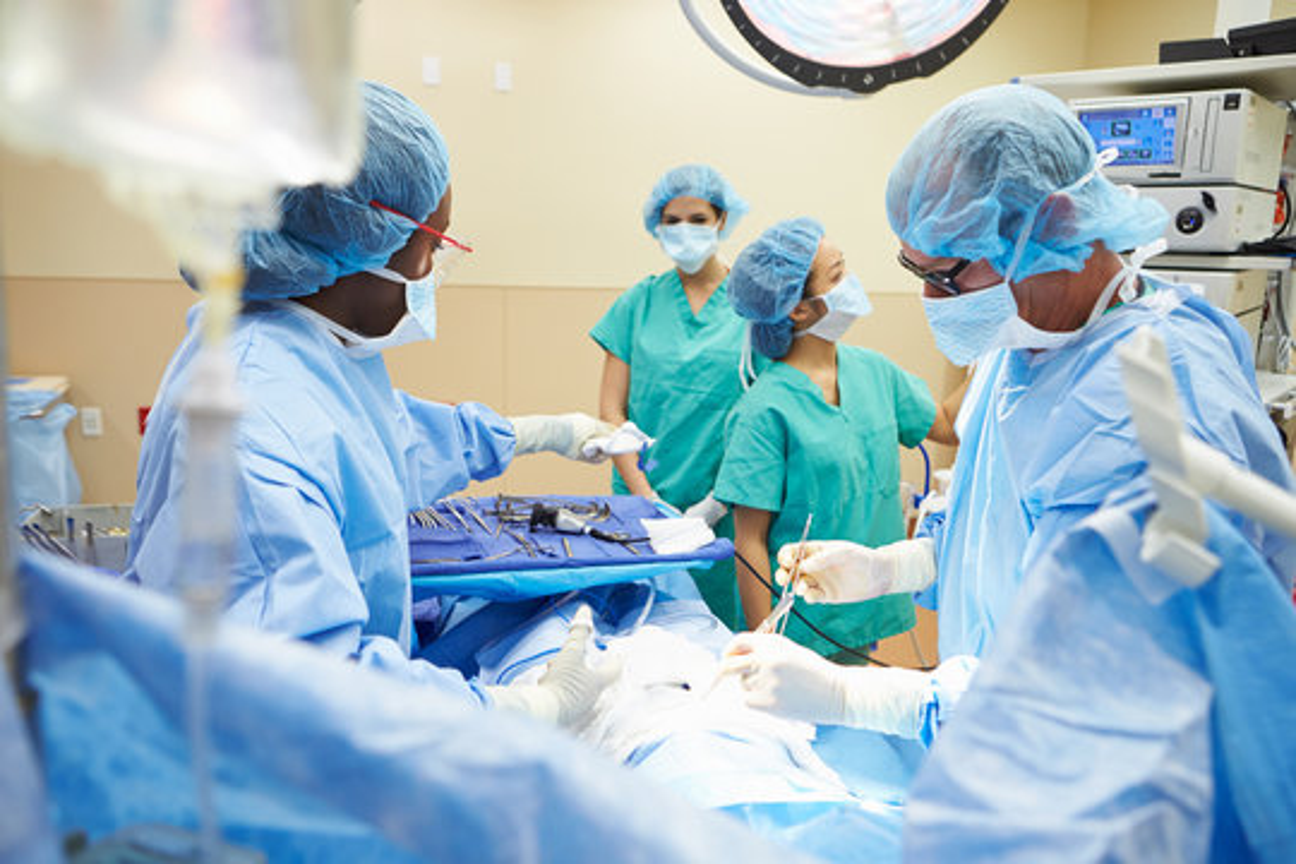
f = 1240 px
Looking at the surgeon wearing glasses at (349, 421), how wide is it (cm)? 50.1 centimeters.
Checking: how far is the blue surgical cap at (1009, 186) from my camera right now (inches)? 49.8 inches.
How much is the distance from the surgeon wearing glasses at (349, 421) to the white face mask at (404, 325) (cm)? 16.6 centimeters.
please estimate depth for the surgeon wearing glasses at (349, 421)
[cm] 136.7 centimeters.
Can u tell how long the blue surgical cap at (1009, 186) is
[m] 0.285 meters.
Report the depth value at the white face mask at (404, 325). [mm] 1480 millimeters.
